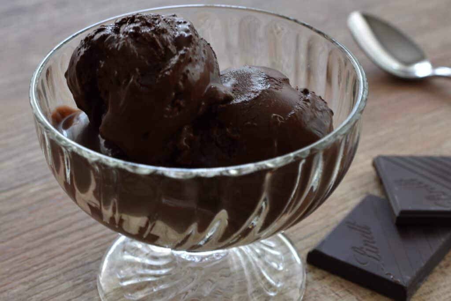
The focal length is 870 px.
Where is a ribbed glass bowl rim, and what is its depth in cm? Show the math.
Position in the image: (202, 172)
Endpoints: (37, 117), (362, 109)
Apparent span = √((362 − 37)² + (117 − 109)²) = 325 px
Real span ≈ 9.6 cm
Depth = focal length × real span / apparent span = 870 × 9.6 / 325 = 25.7 cm
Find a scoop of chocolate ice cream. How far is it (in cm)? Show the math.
Position in the image: (145, 83)
Endpoints: (66, 79), (226, 89)
Apparent span = √((226 − 66)² + (89 − 79)²) = 160 px
Real span ≈ 5.0 cm
Depth = focal length × real span / apparent span = 870 × 5.0 / 160 = 27.2 cm
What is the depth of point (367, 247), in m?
0.327
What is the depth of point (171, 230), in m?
0.270
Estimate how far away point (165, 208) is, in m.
0.261
